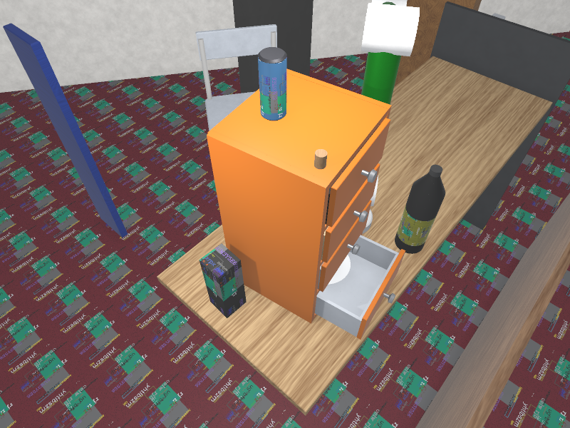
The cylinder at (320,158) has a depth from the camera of 75.3 cm.
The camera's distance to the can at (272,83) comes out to 79.3 cm.
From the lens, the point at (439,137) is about 163.9 cm away.
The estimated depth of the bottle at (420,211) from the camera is 114.5 cm.
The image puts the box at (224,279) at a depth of 101.9 cm.
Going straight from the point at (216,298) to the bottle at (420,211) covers 58.7 cm.
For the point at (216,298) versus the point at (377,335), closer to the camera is the point at (216,298).
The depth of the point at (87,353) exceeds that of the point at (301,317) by 81.7 cm.
